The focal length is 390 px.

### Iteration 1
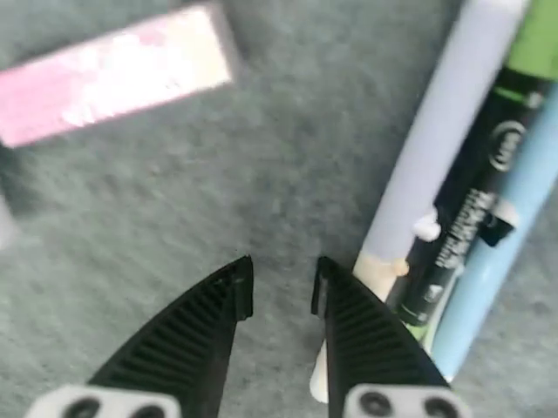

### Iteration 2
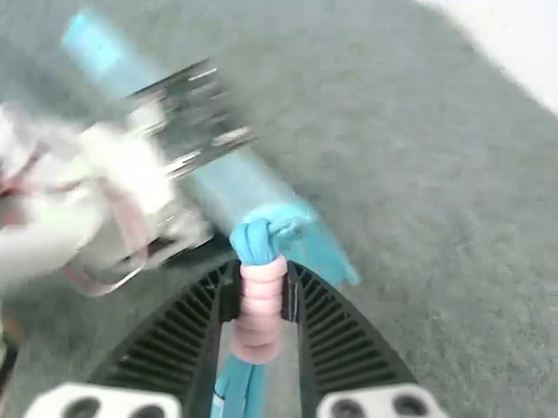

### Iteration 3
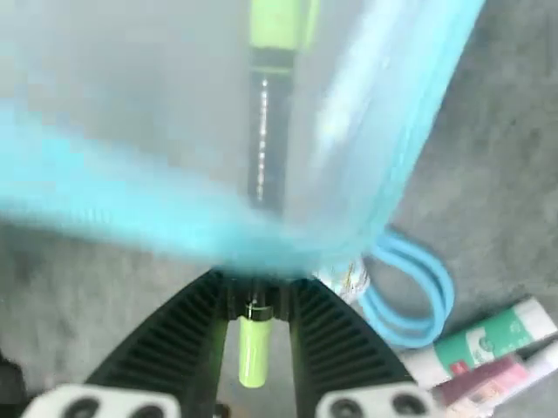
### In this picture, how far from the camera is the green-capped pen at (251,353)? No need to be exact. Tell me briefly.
It's about 5 in away.

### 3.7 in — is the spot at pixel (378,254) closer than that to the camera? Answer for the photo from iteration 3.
no

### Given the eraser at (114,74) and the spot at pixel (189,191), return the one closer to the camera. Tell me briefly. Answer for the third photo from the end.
Looks like the eraser at (114,74).

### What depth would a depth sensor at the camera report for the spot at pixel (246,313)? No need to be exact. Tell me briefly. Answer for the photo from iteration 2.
It's roughly 5 in from the lens.

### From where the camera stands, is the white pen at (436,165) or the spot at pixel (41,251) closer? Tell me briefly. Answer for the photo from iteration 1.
The white pen at (436,165).

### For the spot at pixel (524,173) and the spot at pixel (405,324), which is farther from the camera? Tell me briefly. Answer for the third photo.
That's the spot at pixel (405,324).

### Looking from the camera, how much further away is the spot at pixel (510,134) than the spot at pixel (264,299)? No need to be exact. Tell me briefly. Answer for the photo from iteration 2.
Just about 12 in.

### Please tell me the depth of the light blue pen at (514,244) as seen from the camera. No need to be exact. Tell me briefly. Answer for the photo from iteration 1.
Estimated at 4 in.

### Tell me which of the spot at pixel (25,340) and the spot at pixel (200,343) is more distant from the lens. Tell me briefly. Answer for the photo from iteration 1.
The more distant is the spot at pixel (25,340).

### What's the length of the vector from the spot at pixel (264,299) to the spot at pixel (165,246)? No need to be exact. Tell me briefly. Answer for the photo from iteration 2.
approx 4 in

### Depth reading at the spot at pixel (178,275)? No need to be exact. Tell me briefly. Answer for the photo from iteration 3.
8 in from the camera.

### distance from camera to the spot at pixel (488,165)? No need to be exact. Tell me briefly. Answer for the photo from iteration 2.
Around 16 in.

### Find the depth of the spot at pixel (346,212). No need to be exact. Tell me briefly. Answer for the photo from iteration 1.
About 5 in from the camera.

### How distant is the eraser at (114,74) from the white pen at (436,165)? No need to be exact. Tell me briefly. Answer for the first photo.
Somewhere around 3 in.

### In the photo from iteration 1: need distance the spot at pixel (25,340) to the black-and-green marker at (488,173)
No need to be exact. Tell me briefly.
About 6 in apart.

